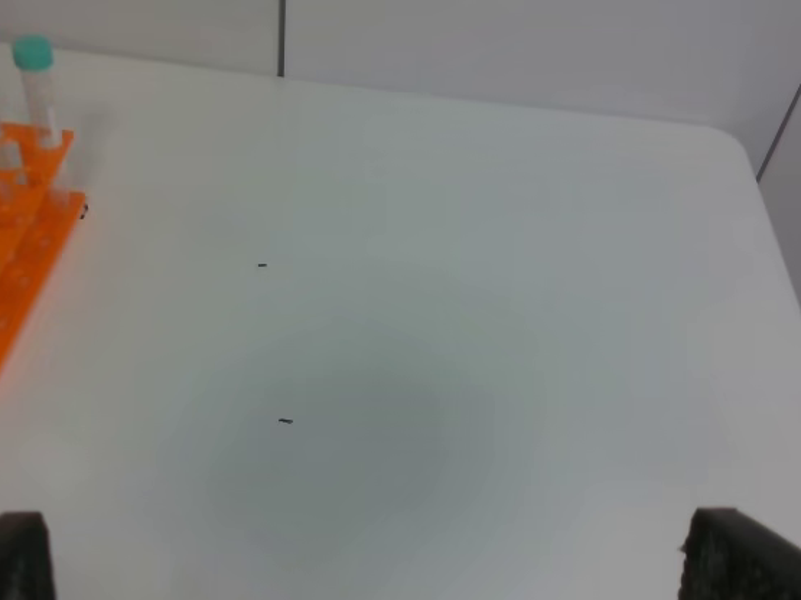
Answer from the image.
How far left/right, up/down and in/out from the fingertips is the teal cap near (x=32, y=54) (inches)?

6.1 inches to the left, 1.4 inches up and 15.8 inches forward

